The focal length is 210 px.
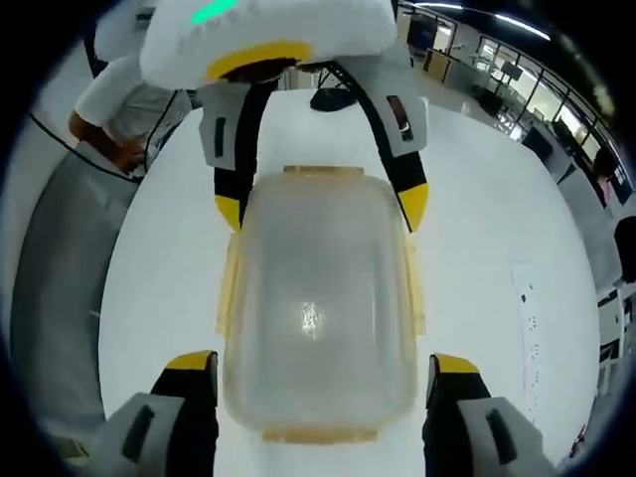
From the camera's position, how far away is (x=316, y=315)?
163 mm

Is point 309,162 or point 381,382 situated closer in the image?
point 381,382

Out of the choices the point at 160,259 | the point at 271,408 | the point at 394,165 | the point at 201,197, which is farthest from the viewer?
the point at 201,197

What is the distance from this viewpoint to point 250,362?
0.145 metres

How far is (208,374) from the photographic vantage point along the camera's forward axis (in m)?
0.073

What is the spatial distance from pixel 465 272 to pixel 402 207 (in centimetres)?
14.3

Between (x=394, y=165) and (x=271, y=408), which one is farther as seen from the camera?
(x=271, y=408)

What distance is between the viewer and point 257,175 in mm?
249

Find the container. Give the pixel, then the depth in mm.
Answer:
(313,308), 165 mm

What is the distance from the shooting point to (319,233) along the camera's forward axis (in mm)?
187

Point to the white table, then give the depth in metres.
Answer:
(497, 258), 0.207 metres

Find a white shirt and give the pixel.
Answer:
(125, 104)

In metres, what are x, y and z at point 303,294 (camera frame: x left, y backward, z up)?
(0.013, -0.169, -0.034)

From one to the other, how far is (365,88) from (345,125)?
10.50 inches

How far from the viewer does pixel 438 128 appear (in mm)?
329

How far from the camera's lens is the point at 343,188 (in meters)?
0.193

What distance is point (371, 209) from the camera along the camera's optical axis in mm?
193

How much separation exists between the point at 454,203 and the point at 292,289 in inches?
9.54

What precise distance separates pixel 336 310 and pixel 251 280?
7.5 cm

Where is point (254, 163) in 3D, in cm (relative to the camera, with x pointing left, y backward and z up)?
(4.5, -13.2, 6.3)
